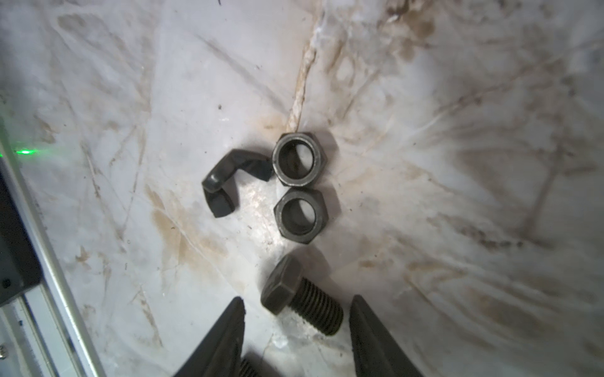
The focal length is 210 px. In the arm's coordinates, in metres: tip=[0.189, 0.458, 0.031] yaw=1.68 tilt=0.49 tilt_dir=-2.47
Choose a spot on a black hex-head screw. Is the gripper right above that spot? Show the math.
Black hex-head screw: pixel (290, 289)
Spot straight below the gripper: (295, 308)
Offset right in the image ≈ 0.002 m
Offset up in the image ≈ 0.014 m
Image right, in the arm's axes = (cos(yaw), sin(yaw)) = (cos(1.68), sin(1.68)) = (-0.109, 0.994)
Image up, in the arm's axes = (-sin(yaw), cos(yaw)) = (-0.994, -0.109)
Move = offset right × image right + offset up × image up = 0.002 × (-0.109, 0.994) + 0.014 × (-0.994, -0.109) = (-0.014, 0.000) m
Target = tip + move = (0.189, 0.458) + (-0.014, 0.000) = (0.175, 0.458) m
Distance to move = √((-0.014)² + 0.000²) = 0.014 m
Lined up (within 0.02 m)? 0.014 < 0.02, so yes
